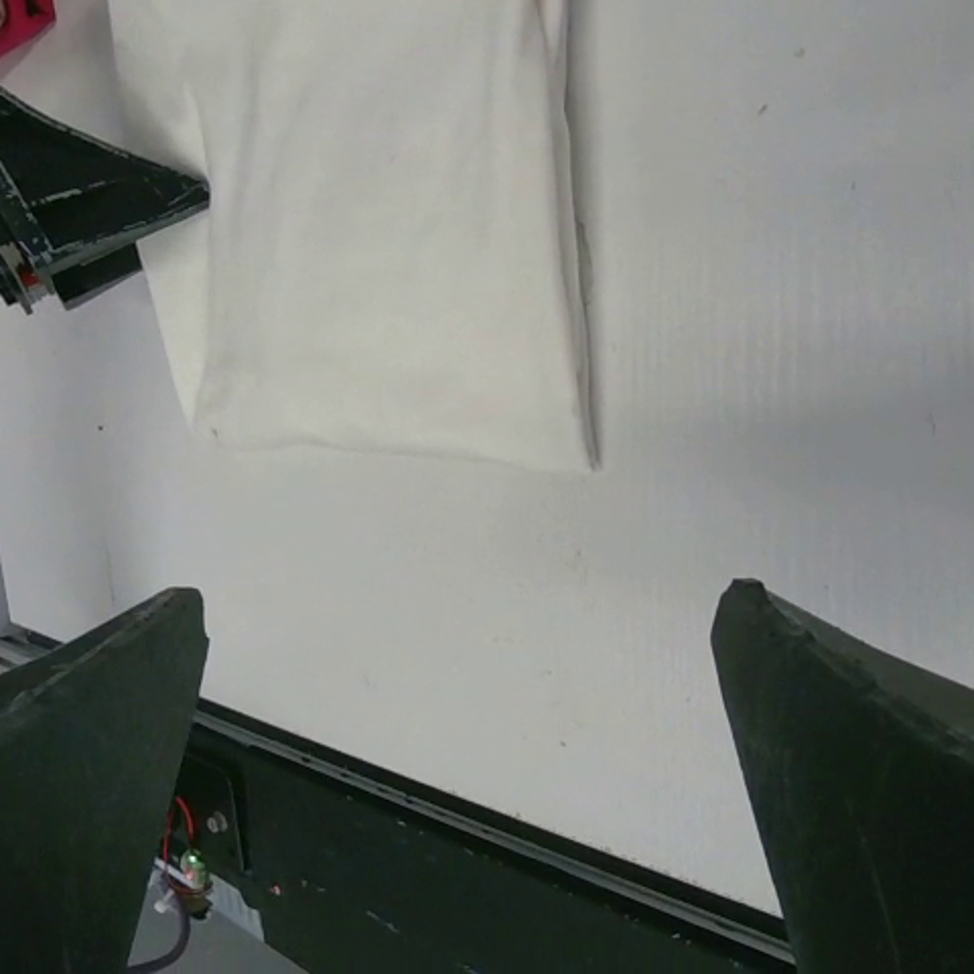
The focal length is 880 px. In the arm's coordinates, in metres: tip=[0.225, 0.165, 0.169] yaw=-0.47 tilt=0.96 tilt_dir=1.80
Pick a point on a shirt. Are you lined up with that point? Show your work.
Shirt: pixel (386, 224)
Going straight down, the gripper lands at: (807, 460)
Error right in the picture ~ -0.179 m
Error up in the picture ~ 0.078 m
Picture right, in the arm's axes = (cos(yaw), sin(yaw)) = (cos(-0.47), sin(-0.47)) = (0.892, -0.453)
Picture up, in the arm's axes = (-sin(yaw), cos(yaw)) = (0.453, 0.892)
Move = error right * picture right + error up * picture up = -0.179 * (0.892, -0.453) + 0.078 * (0.453, 0.892) = (-0.124, 0.151) m
Goal = tip + move = (0.225, 0.165) + (-0.124, 0.151) = (0.101, 0.316) m
Distance to move = sqrt((-0.124)**2 + 0.151**2) = 0.195 m
Lined up (within 0.02 m)? 0.195 >= 0.02, so no
